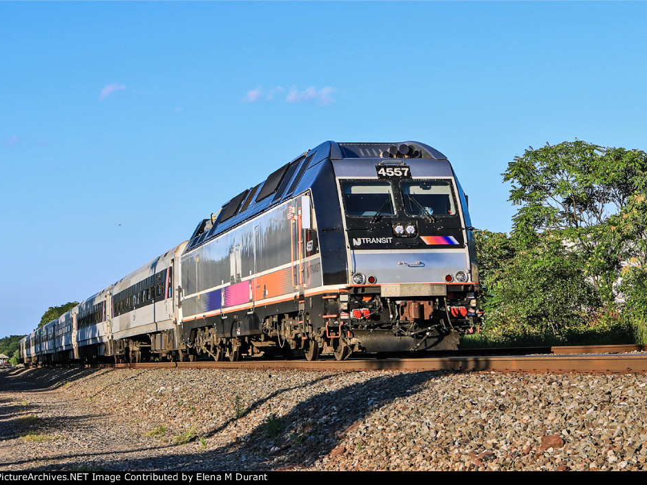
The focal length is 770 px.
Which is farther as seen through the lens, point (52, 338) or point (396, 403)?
point (52, 338)

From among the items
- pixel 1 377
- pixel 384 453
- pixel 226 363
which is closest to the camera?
pixel 384 453

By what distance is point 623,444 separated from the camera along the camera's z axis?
244 inches

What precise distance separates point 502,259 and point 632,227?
9431 millimetres

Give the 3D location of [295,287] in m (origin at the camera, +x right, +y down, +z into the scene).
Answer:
(-0.52, 0.84, 14.44)

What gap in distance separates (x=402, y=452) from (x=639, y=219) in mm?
19694

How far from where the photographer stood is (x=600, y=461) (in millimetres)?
5982

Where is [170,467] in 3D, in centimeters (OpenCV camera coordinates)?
(-182, 267, 912)

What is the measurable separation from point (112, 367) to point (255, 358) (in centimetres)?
1193

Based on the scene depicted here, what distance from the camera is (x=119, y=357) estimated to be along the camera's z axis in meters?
34.7

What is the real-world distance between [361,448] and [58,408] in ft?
45.8

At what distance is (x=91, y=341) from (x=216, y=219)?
21.8 m

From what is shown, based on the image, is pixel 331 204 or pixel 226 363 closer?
pixel 331 204

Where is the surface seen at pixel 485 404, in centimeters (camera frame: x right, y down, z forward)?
(172, 173, 814)

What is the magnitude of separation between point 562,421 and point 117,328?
94.9 ft

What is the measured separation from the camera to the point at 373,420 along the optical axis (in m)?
8.78

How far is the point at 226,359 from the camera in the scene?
21295 millimetres

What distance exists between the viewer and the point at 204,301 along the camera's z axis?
20.9 meters

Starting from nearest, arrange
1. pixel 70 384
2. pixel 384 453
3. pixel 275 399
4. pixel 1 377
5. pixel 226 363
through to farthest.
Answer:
pixel 384 453, pixel 275 399, pixel 226 363, pixel 70 384, pixel 1 377

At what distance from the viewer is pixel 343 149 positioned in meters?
14.9

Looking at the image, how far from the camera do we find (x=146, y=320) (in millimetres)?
27776

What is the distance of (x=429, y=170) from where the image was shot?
47.3 feet

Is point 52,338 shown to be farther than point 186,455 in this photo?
Yes
